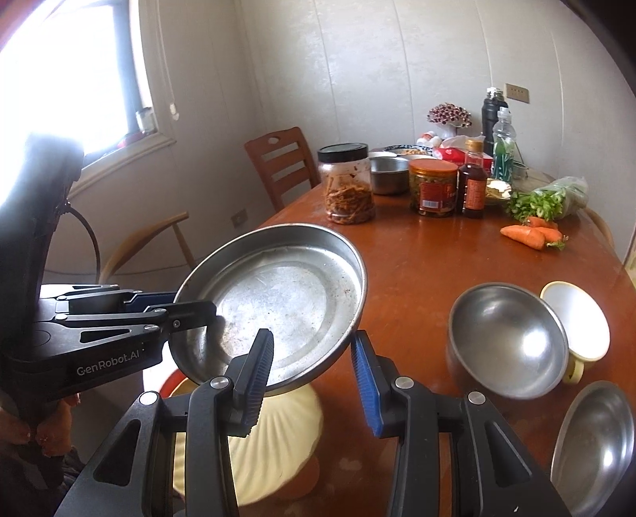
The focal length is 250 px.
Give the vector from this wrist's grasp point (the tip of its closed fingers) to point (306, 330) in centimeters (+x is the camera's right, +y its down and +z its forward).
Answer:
(-0.6, -0.1, 1.8)

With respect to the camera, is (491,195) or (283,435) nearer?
(283,435)

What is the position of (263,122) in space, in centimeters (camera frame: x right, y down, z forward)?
(-30.6, -90.8, 126.6)

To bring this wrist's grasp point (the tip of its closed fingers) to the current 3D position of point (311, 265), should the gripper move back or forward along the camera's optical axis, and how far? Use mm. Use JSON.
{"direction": "forward", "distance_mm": 50}

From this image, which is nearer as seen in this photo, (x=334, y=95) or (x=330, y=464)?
(x=330, y=464)

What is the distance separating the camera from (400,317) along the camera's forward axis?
0.254 m

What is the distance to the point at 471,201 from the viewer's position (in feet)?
1.247

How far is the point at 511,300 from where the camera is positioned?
168 mm

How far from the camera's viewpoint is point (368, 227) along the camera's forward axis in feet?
1.399

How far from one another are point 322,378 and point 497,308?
0.175m

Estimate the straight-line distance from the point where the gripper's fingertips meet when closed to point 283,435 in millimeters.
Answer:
81

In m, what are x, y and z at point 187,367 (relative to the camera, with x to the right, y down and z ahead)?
(-0.077, 0.058, 0.128)

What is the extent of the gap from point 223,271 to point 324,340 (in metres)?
0.107

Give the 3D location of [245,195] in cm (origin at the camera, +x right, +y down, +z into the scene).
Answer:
(-38.8, -43.2, 130.0)

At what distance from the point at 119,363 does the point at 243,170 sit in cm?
135.7

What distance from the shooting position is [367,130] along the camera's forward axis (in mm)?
1066

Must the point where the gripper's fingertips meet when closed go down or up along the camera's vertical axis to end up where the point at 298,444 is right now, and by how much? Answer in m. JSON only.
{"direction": "down", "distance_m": 0.075}

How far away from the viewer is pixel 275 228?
196 mm

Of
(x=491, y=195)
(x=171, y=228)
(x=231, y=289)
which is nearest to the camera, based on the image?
(x=231, y=289)

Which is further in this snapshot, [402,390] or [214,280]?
[214,280]

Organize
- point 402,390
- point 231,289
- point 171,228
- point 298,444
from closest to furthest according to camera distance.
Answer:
point 402,390
point 298,444
point 231,289
point 171,228

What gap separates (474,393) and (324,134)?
1.367m

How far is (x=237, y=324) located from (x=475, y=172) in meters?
0.453

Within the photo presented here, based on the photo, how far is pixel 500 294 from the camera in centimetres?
17.4

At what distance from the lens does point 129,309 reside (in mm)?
132

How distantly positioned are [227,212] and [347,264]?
1197 mm

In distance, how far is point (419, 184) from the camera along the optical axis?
15.93 inches
